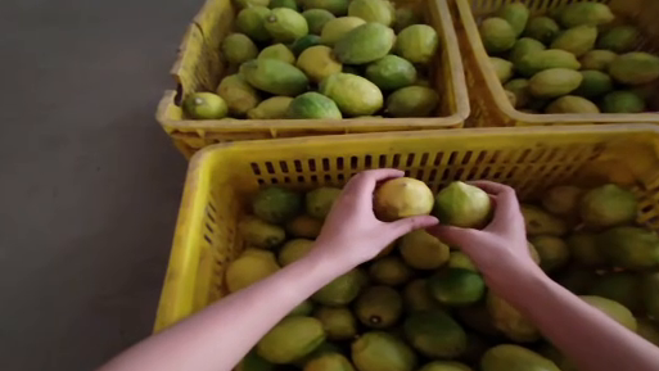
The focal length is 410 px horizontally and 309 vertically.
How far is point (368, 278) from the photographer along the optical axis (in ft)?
1.575

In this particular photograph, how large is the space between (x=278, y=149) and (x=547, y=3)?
0.665 metres

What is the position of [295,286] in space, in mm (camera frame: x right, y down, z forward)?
(-26, 103, 303)

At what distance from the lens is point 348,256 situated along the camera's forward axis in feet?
1.082

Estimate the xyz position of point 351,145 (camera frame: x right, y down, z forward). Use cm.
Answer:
(2.4, -5.5, 44.0)

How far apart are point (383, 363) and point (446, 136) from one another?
307 millimetres

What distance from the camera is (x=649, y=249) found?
0.387 m

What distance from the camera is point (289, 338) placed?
0.384 metres

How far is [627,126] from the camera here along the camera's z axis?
43.1 centimetres

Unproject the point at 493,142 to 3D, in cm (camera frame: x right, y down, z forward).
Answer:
(17.3, -5.9, 43.7)

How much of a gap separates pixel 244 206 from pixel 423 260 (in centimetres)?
24.0

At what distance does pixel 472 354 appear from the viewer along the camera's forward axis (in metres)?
0.404

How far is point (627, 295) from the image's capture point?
1.294 ft

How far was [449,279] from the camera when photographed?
16.71 inches

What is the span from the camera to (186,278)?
1.107ft
